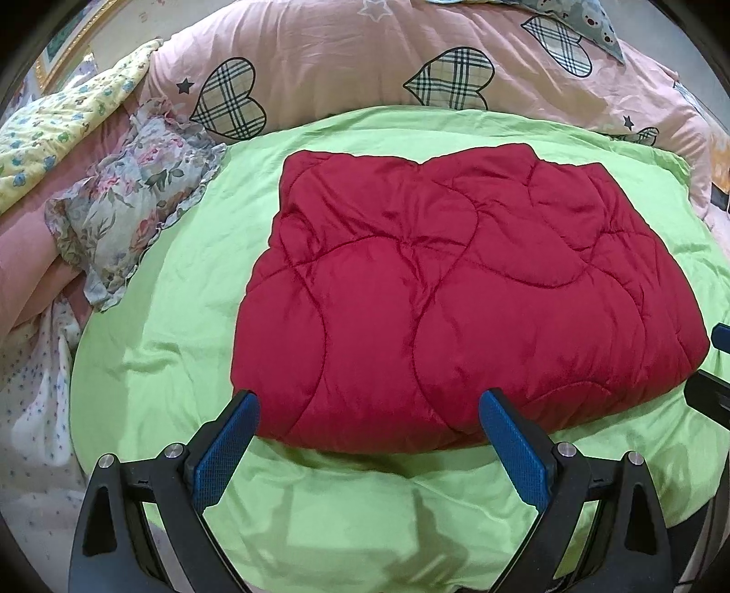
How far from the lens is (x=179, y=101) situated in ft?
1.592

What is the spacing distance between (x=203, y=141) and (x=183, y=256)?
389mm

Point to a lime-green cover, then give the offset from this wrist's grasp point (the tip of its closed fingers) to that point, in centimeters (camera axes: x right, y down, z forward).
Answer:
[173, 329], offset (-32.5, -0.1, 25.8)

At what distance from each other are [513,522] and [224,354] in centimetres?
41.0

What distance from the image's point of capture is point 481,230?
0.261 m

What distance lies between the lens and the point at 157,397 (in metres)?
0.326

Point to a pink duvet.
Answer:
[346,59]

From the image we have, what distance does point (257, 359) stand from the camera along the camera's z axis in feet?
0.762

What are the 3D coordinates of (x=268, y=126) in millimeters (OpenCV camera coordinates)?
(-268, -488, 604)

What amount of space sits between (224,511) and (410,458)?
0.232 m

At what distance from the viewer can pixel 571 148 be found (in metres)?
0.492

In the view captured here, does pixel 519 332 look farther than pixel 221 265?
No

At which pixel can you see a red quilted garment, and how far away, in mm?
[461, 297], 226 mm

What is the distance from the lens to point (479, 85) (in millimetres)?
498

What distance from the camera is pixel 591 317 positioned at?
0.634ft

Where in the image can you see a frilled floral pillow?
[132, 210]

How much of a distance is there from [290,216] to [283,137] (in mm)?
443

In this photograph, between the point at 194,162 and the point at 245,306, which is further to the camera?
the point at 194,162

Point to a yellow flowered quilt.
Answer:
(59, 132)

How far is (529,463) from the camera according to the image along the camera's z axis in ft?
0.210

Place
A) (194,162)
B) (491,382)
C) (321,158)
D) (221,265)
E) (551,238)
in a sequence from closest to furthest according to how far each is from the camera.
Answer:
(491,382) → (551,238) → (321,158) → (221,265) → (194,162)

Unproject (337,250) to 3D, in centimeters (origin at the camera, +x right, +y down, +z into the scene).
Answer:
(-3.1, -5.9, 28.0)
